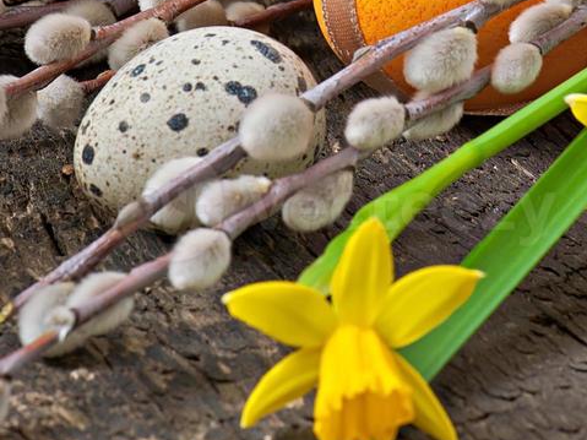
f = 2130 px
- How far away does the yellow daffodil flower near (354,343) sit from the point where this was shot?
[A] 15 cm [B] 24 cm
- B
